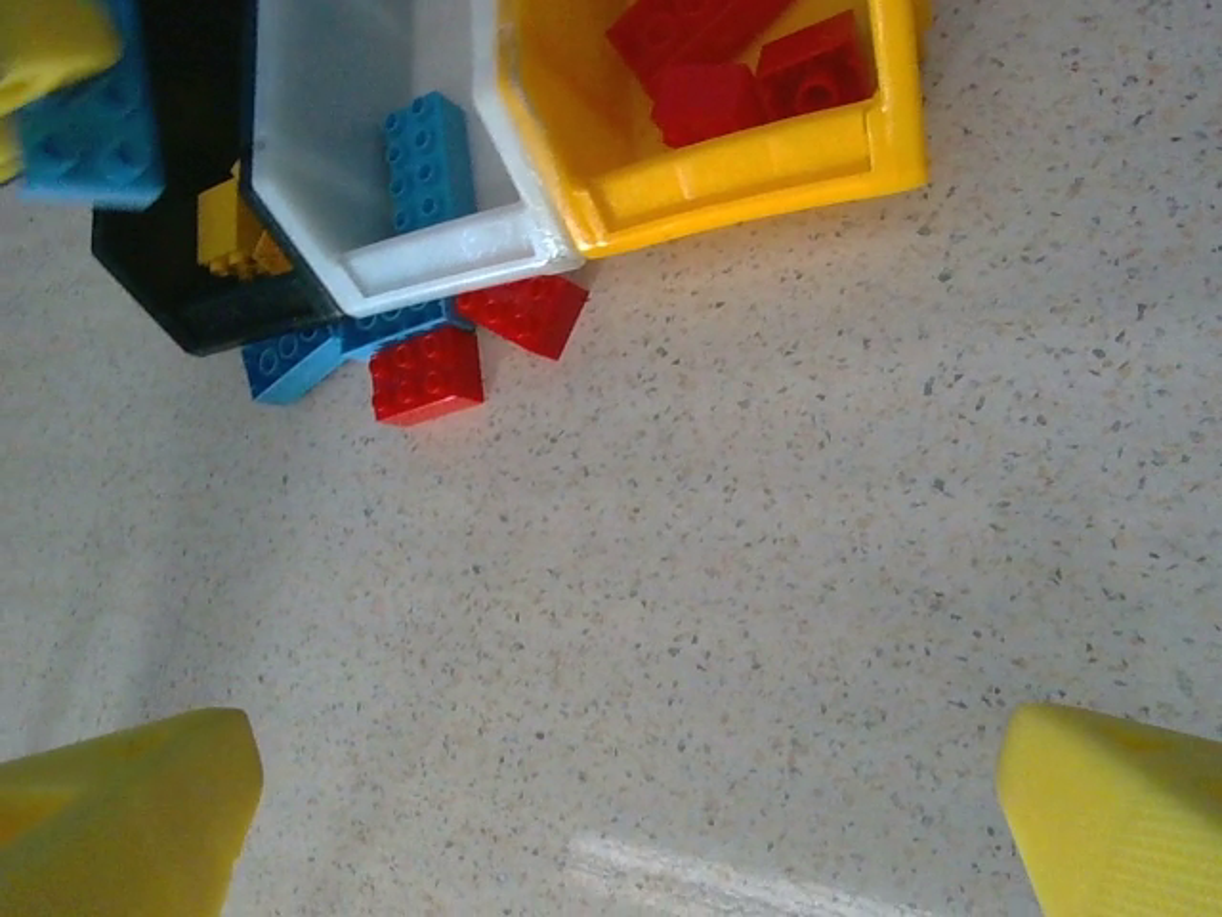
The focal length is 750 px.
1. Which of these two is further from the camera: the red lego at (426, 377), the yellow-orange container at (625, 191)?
red lego
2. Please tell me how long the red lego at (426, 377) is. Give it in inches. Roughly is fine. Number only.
2
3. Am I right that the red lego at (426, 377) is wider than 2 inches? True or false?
False.
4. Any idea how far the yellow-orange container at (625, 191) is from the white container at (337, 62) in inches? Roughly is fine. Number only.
7
